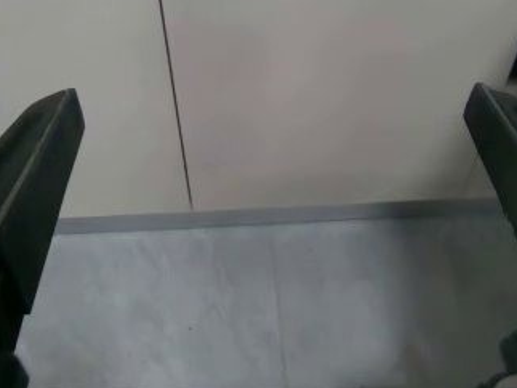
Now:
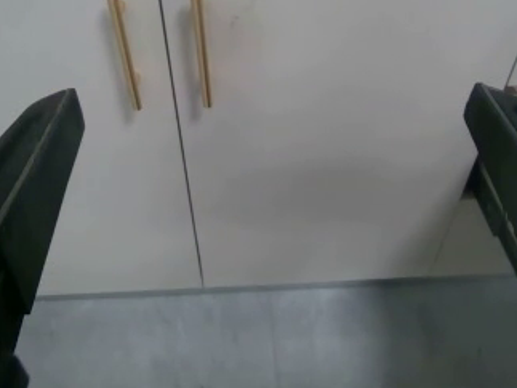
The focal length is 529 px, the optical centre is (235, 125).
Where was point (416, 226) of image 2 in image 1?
[447, 129]
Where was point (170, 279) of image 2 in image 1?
[152, 199]
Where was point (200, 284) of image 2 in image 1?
[189, 207]
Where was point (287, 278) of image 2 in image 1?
[291, 200]
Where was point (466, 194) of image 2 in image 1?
[510, 82]
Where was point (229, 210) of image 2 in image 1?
[221, 98]
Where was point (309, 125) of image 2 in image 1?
out of view
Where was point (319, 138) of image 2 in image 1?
out of view
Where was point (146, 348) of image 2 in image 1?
[125, 285]
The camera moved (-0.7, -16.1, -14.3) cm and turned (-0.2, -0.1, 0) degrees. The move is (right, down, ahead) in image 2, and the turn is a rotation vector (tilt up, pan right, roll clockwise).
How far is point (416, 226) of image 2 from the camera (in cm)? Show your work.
Match in image 1: (447, 129)
Lens distortion: small
Corrected for the turn = (447, 129) rotated by (0.2, 0.1, 0) degrees = (448, 127)
Shift in y = 127 - 226 = -99 px
Pixels from centre = 127 - 125 = 2 px
Depth = (focal length * move down - pixels from centre * move ahead) / shift = (529 * (-16.1) - 2 * (-14.3)) / (-99) = (-8516.9 - (-28.6)) / (-99) = -8488.3 / (-99) = 85.7 cm
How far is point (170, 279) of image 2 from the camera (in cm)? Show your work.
Match in image 1: (152, 199)
Lens distortion: small
Corrected for the turn = (152, 199) rotated by (0.2, 0.1, 0) degrees = (153, 197)
Shift in y = 197 - 279 = -82 px
Pixels from centre = 197 - 125 = 72 px
Depth = (focal length * move down - pixels from centre * move ahead) / shift = (529 * (-16.1) - 72 * (-14.3)) / (-82) = (-8516.9 - (-1029.6)) / (-82) = -7487.3 / (-82) = 91.3 cm
